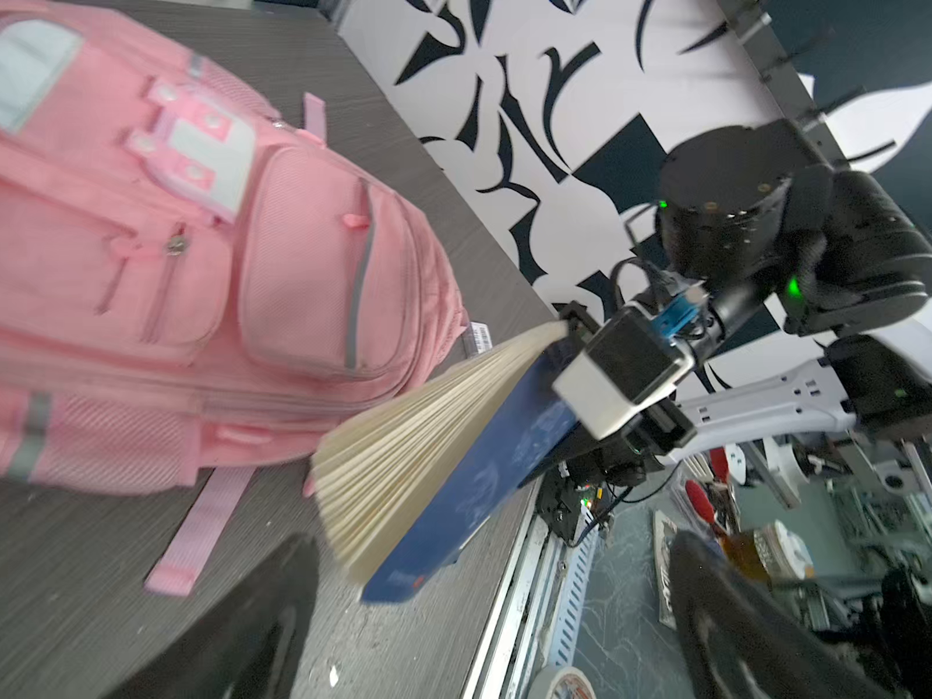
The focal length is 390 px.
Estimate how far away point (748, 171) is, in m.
0.181
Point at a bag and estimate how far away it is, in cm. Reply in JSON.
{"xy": [180, 289], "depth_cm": 27.1}
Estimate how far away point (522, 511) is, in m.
0.493
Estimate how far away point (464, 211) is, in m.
0.696
